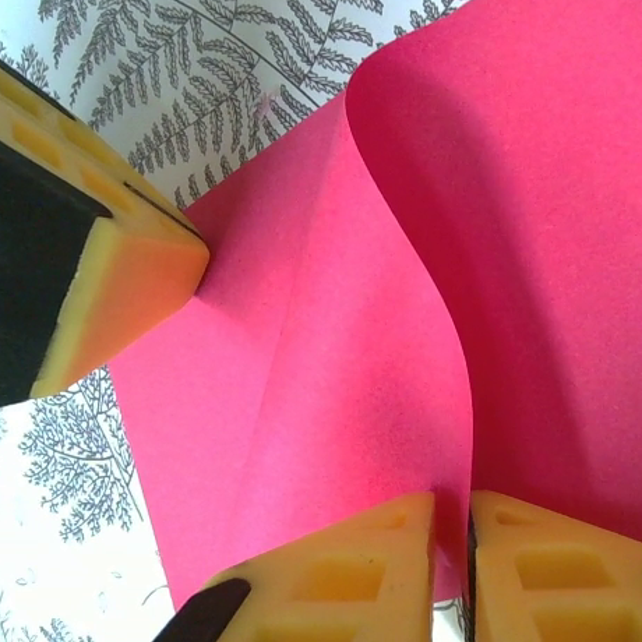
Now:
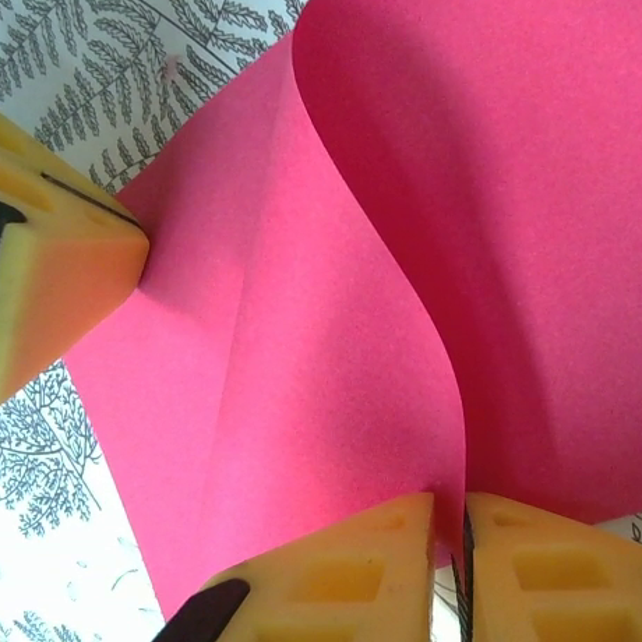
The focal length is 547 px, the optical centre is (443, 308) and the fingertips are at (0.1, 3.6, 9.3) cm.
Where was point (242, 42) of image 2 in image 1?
[333, 85]
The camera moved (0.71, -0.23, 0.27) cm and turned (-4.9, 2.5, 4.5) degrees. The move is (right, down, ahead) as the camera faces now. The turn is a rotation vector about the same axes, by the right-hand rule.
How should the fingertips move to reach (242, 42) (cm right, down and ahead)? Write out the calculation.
Match in image 1: (333, 85)
Lens distortion: small
With the camera's turn undone = (333, 85) rotated by (4.9, -2.5, -4.5) degrees = (283, 37)
Shift in x = 283 - 242 = 41 px
Pixels from centre = 283 - 443 = -160 px
Depth = (focal length * move right - pixels from centre * move ahead) / shift = (547 * 0.71 - (-160) * 0.27) / 41 = (388.37 - (-43.2)) / 41 = 431.57 / 41 = 10.5 cm
Right of the camera = (x - centre x) * depth / focal length = (242 - 443) * 10.5 / 547 = -3.9 cm
Down from the camera = (y - centre y) * depth / focal length = (42 - 308) * 10.5 / 547 = -5.1 cm
Offset = (right, down, depth) - fingertips = (-3.9, -5.1, 10.5) - (0.1, 3.6, 9.3) = (-4.0, -8.7, 1.2) cm
Would closing now pinch that exact spot? no
